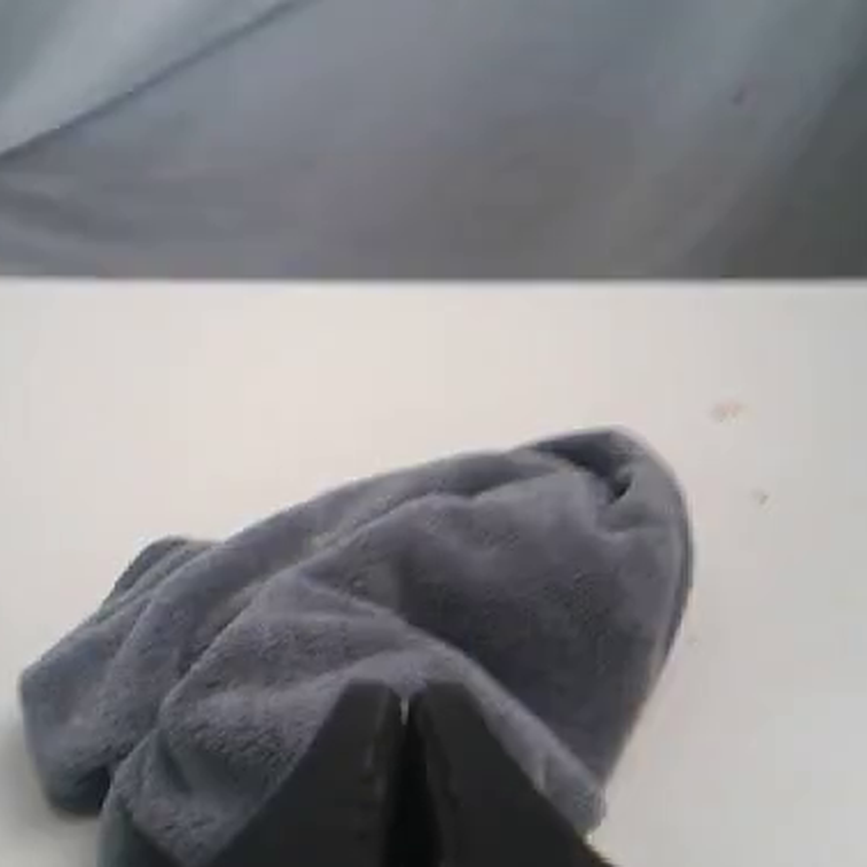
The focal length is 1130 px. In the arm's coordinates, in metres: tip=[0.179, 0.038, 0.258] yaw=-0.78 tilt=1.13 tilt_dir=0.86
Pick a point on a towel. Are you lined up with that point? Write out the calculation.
Towel: at (414, 588)
Where the gripper would land, going straight down: below the image
Gap right in the image ≈ -0.017 m
Gap up in the image ≈ 0.216 m
Image right, in the arm's axes = (cos(yaw), sin(yaw)) = (cos(-0.78), sin(-0.78)) = (0.711, -0.703)
Image up, in the arm's axes = (-sin(yaw), cos(yaw)) = (0.703, 0.711)
Move = gap right * image right + gap up * image up = -0.017 * (0.711, -0.703) + 0.216 * (0.703, 0.711) = (0.140, 0.166) m
New position = tip + move = (0.179, 0.038) + (0.140, 0.166) = (0.319, 0.204) m
Distance to move = sqrt(0.140^2 + 0.166^2) = 0.217 m
Lined up (within 0.02 m)? 0.217 >= 0.02, so no
